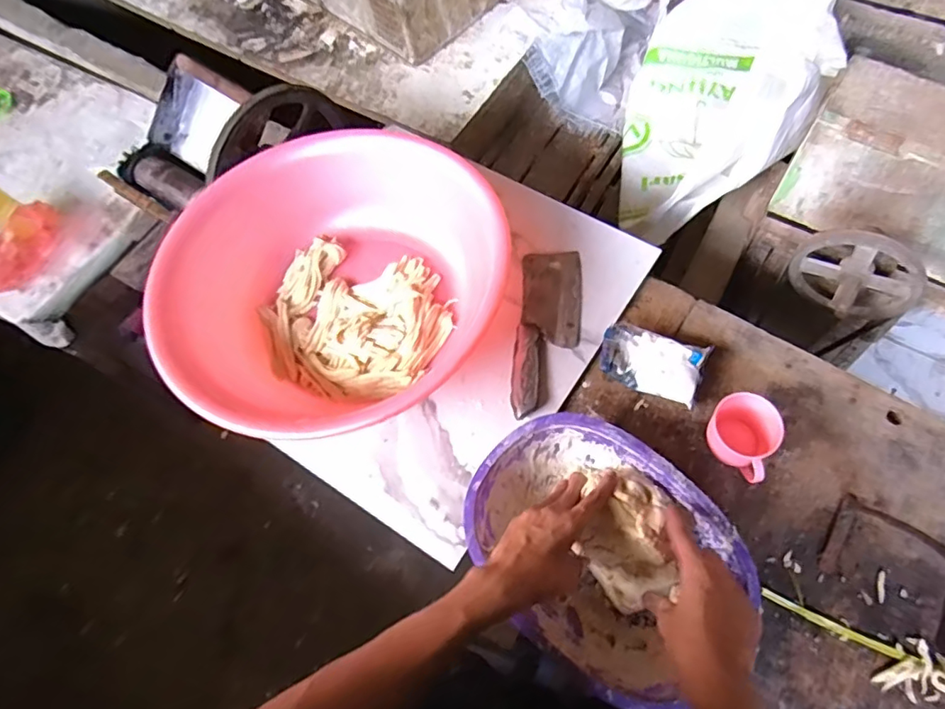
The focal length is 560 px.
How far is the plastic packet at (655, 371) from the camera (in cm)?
70.4
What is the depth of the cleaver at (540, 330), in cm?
72.4
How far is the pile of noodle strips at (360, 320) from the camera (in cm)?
72.9
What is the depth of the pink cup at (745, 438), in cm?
64.7
